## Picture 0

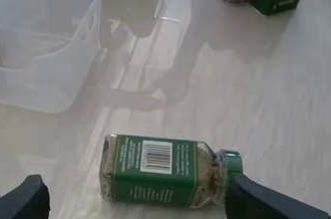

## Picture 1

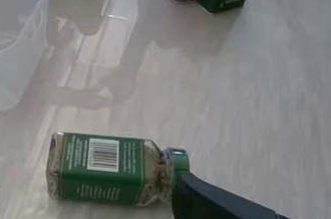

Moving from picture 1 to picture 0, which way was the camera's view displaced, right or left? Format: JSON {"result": "left"}
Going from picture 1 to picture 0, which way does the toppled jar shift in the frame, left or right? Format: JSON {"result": "right"}
